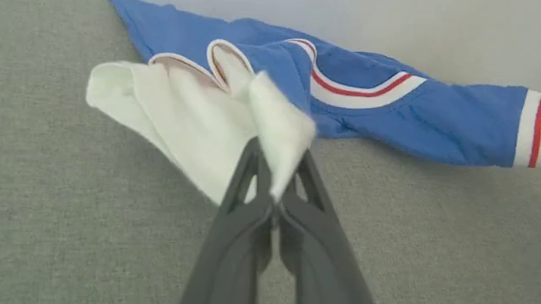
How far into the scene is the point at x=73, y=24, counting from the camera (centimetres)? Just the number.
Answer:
31.1
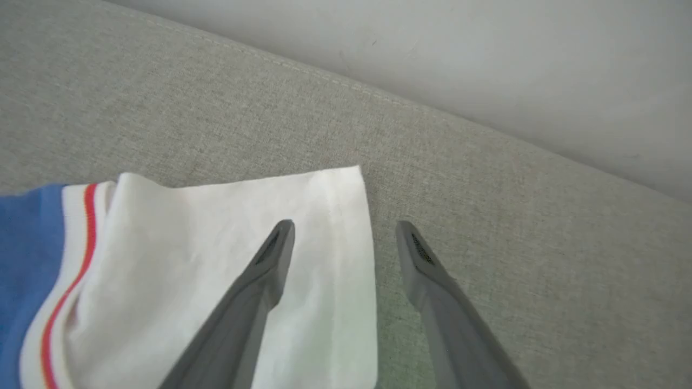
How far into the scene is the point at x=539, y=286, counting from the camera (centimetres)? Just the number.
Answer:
13.1
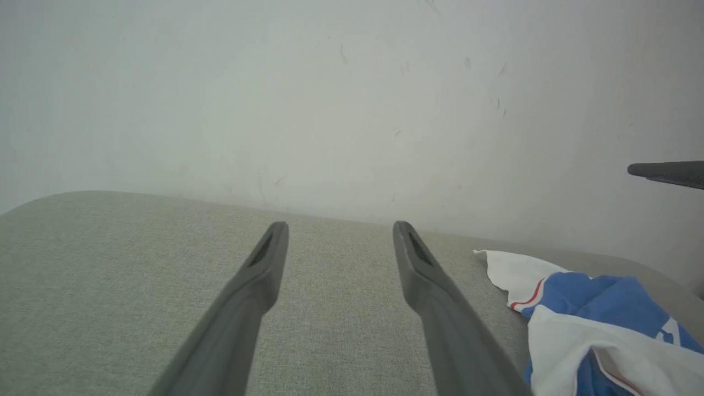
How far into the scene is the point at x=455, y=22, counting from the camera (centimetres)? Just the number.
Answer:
40.9
